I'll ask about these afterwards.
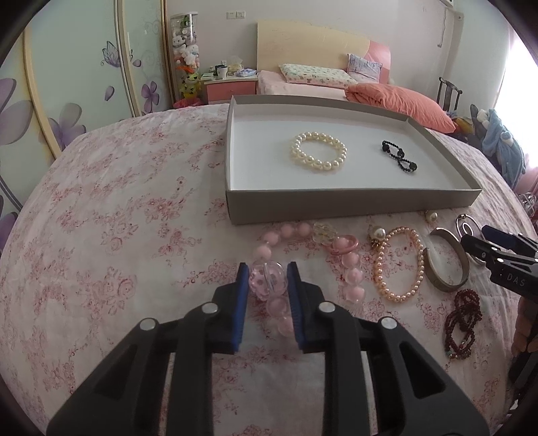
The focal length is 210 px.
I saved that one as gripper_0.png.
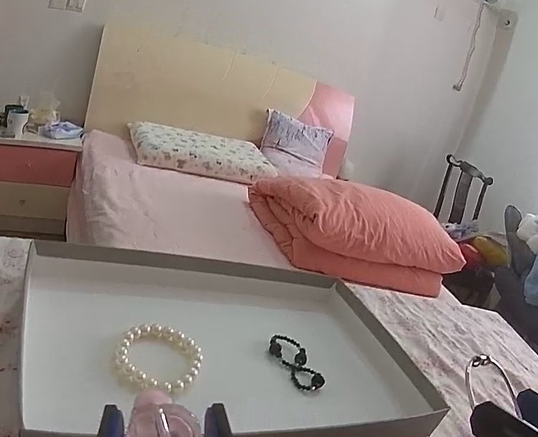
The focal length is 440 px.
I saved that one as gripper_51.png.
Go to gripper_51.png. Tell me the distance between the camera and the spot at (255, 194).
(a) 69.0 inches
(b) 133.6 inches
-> a
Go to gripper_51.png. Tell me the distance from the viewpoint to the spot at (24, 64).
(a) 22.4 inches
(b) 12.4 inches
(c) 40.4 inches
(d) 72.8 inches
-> d
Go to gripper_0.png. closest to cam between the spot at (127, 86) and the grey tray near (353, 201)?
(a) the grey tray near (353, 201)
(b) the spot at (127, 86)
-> a
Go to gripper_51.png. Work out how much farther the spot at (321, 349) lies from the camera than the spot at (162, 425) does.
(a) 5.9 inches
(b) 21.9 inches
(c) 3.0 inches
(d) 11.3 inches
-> d
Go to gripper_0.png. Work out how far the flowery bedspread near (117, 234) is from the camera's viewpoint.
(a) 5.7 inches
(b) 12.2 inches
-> a
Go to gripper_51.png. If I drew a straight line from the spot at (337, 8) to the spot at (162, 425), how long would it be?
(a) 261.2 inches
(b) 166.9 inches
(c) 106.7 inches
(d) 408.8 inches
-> c
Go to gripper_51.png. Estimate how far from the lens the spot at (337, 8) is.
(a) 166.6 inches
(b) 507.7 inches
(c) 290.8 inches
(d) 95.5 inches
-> d
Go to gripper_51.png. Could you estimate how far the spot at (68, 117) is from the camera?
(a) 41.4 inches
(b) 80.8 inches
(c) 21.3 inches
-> b
